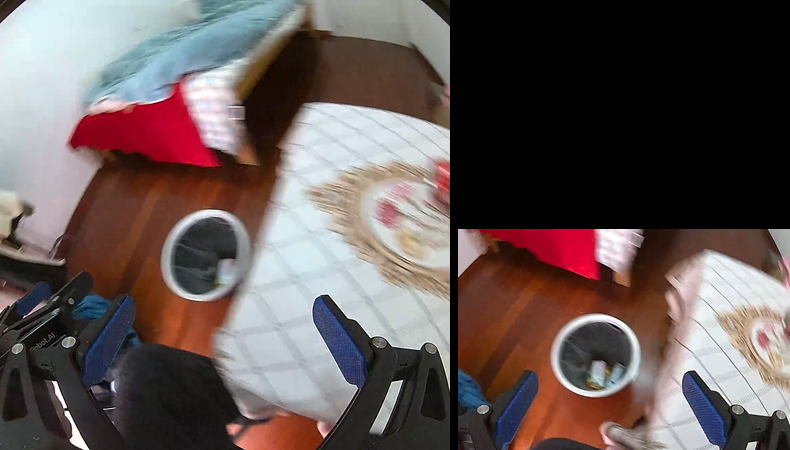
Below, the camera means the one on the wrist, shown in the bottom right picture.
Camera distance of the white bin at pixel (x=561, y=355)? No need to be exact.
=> Estimated at 508 mm.
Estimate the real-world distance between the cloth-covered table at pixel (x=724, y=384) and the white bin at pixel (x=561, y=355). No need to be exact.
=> Approximately 429 mm.
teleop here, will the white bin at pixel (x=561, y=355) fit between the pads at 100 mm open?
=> no
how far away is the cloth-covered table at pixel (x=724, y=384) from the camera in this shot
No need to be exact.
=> Maybe 246 mm.
